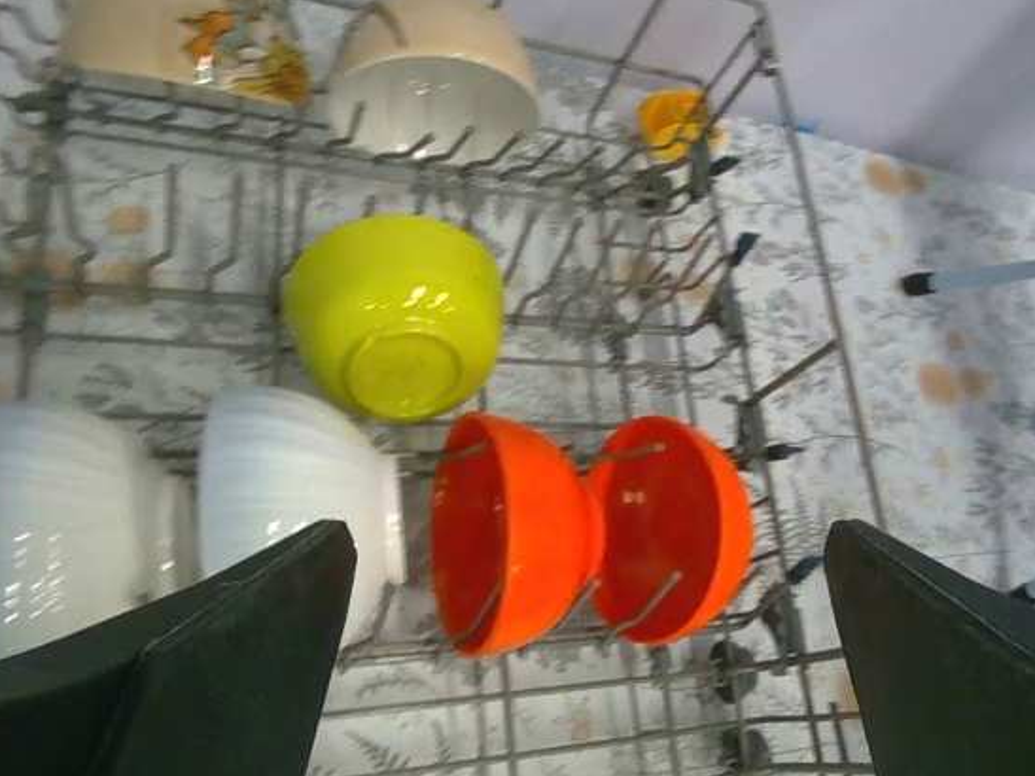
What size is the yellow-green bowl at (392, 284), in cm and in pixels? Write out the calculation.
True span ≈ 10.0 cm
Edge pixels: (286, 317), (500, 317)
Span in pixels = 500 - 286 = 214 px
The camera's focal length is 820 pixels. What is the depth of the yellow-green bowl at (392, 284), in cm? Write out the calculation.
Distance from the camera = focal length · true span / span in pixels = 820 · 10.0 / 214 = 38.3 cm
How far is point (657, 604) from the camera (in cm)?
38.5
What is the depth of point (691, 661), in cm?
48.6
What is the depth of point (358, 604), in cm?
30.7
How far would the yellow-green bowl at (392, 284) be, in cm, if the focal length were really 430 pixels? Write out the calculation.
Distance from the camera = focal length · true span / span in pixels = 430 · 10.0 / 214 = 20.1 cm
